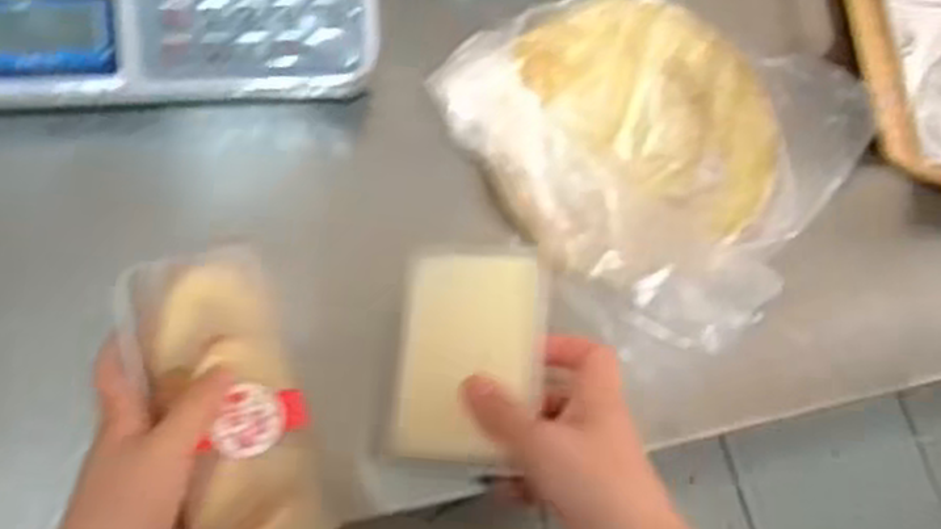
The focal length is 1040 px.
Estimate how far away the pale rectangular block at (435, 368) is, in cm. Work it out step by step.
Edges: (483, 253), (457, 466)
Physical span ~ 10.8 cm
Span in pixels = sqrt((483 - 457)**2 + (466 - 253)**2) = 215 px
Depth = focal length * physical span / span in pixels = 1040 * 10.8 / 215 = 52.2 cm
